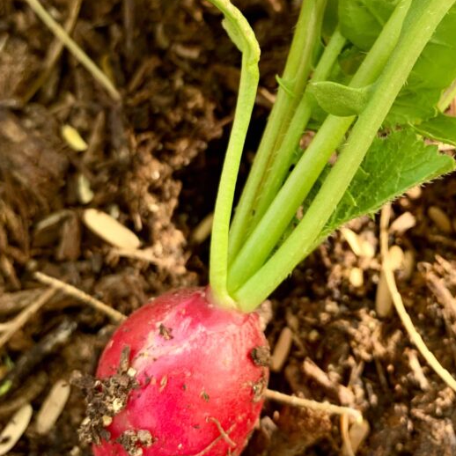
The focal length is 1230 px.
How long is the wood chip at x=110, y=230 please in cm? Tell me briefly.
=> Looks like 1 centimetre.
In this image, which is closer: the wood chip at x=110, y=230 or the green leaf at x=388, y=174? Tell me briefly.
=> The green leaf is closest.
